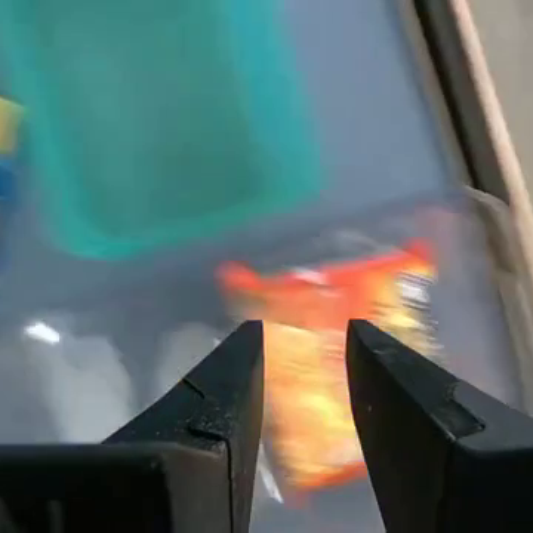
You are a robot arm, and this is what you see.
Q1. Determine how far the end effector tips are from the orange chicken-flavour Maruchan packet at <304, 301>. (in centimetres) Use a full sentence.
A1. The Euclidean distance from the gripper fingertips to the orange chicken-flavour Maruchan packet at <304, 301> is 14.4 cm.

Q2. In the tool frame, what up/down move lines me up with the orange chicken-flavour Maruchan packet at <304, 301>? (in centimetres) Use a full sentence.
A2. The up/down offset of the orange chicken-flavour Maruchan packet at <304, 301> from the tool axis, in the gripper's frame, is 5.1 cm down.

